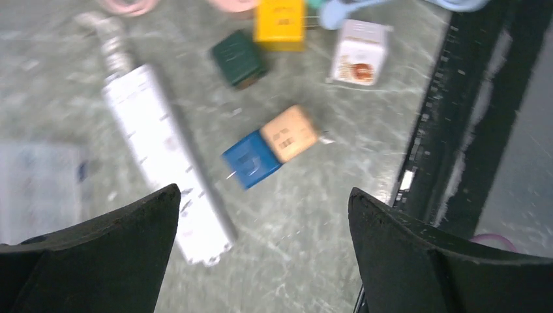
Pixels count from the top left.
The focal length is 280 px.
The distance between the lens and the white power strip is 41 cm.
In reality, the tan cube at pixel (289,133) is 6 cm wide.
Side to side, the width of the blue cube at pixel (250,158) is about 6 cm.
